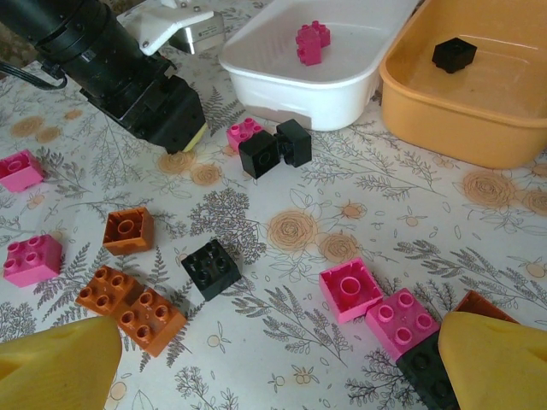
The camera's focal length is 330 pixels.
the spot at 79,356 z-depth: 7.6 centimeters
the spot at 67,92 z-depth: 44.0 centimeters
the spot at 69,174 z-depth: 34.3 centimeters
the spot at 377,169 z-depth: 30.9 centimeters
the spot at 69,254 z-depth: 28.3 centimeters
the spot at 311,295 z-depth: 24.2 centimeters
